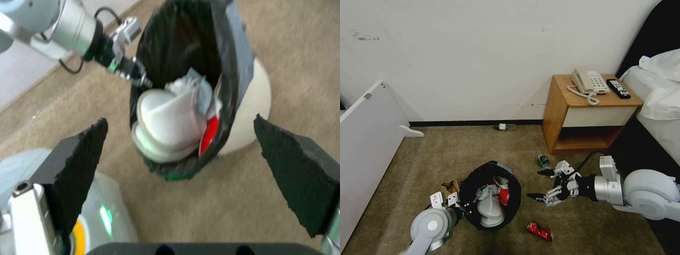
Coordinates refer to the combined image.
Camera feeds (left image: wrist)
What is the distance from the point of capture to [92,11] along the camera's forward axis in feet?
2.700

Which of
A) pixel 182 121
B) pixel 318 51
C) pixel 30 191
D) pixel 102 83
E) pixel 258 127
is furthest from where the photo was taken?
pixel 102 83

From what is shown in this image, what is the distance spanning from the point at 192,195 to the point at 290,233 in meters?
0.238

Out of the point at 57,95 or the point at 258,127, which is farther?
the point at 57,95

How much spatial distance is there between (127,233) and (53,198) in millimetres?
367

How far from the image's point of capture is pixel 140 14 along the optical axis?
2.926 ft

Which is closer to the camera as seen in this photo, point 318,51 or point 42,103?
point 318,51

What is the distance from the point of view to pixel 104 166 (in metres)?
0.613

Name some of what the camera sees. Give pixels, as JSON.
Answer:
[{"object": "bin", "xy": [252, 103]}]

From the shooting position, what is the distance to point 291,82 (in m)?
0.568

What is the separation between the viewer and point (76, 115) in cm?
73.2

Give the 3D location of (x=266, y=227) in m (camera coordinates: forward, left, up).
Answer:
(0.442, -0.235, -0.182)

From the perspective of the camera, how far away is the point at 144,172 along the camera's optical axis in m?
0.573

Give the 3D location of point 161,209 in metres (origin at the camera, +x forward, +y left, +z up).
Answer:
(0.519, 0.024, -0.176)

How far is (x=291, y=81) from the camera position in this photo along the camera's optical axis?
0.570m

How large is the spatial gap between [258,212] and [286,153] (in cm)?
42.7

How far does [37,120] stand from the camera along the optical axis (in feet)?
2.528

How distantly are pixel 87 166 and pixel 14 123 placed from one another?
0.952m
